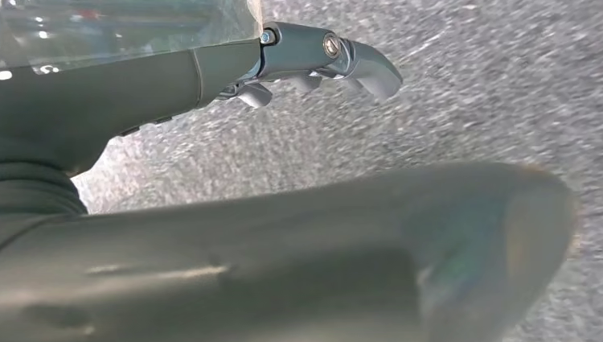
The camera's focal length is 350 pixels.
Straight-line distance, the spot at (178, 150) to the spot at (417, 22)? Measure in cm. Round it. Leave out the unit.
42
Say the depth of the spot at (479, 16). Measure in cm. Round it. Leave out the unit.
39
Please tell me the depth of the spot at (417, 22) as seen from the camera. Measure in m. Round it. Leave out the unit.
0.42
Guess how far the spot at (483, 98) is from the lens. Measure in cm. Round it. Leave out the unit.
40
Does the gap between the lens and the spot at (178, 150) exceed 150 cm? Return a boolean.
False
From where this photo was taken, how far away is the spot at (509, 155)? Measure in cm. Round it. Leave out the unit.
39
